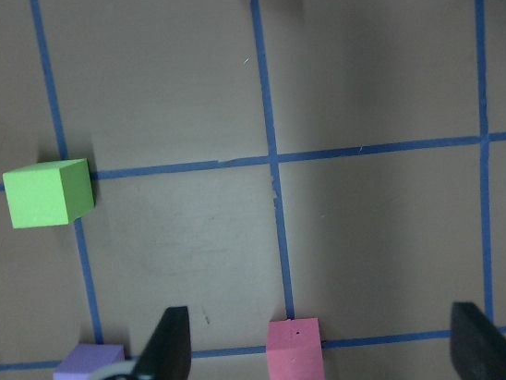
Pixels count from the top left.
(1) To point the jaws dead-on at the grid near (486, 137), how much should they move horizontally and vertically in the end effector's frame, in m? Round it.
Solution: Right: 0.21 metres, up: 0.05 metres.
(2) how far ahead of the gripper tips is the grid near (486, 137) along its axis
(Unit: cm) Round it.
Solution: 33 centimetres.
